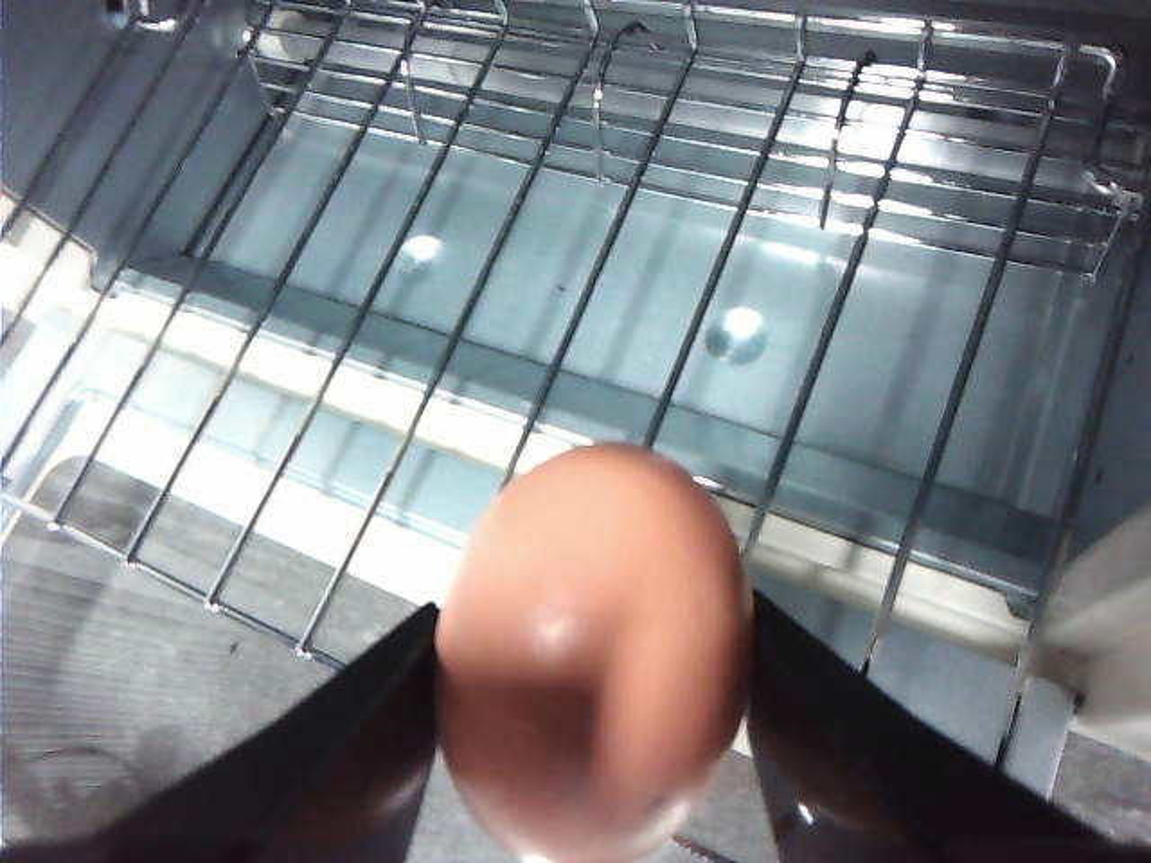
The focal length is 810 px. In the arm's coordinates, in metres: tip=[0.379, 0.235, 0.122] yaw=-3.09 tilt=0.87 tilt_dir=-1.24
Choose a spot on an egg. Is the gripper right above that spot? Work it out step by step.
Egg: pixel (594, 648)
Spot straight below the gripper: (596, 623)
Gap right in the picture ≈ 0.009 m
Gap up in the picture ≈ -0.009 m
Picture right, in the arm's axes = (cos(yaw), sin(yaw)) = (cos(-3.09), sin(-3.09)) = (-0.999, -0.052)
Picture up, in the arm's axes = (-sin(yaw), cos(yaw)) = (0.052, -0.999)
Move = gap right × picture right + gap up × picture up = 0.009 × (-0.999, -0.052) + (-0.009) × (0.052, -0.999) = (-0.009, 0.009) m
New position = tip + move = (0.379, 0.235) + (-0.009, 0.009) = (0.370, 0.244) m
Distance to move = √((-0.009)² + 0.009²) = 0.013 m
Lined up (within 0.02 m)? 0.013 < 0.02, so yes
